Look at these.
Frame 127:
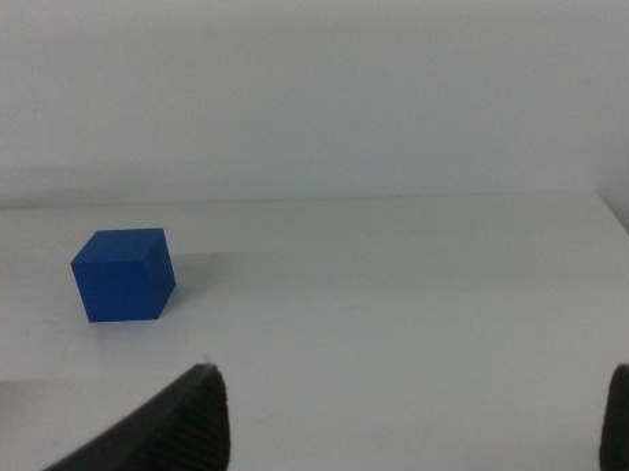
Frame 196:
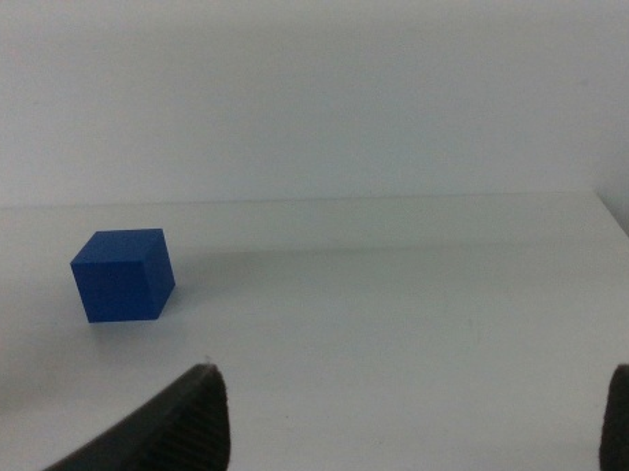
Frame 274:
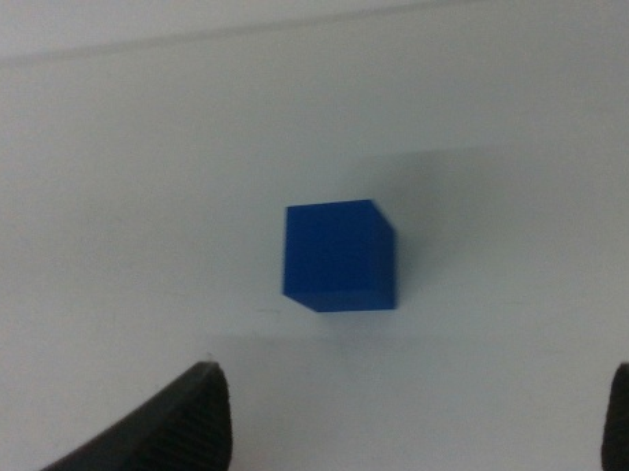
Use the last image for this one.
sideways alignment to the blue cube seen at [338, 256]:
Left: 1.1 inches.
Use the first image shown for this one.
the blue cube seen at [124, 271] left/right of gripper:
Left.
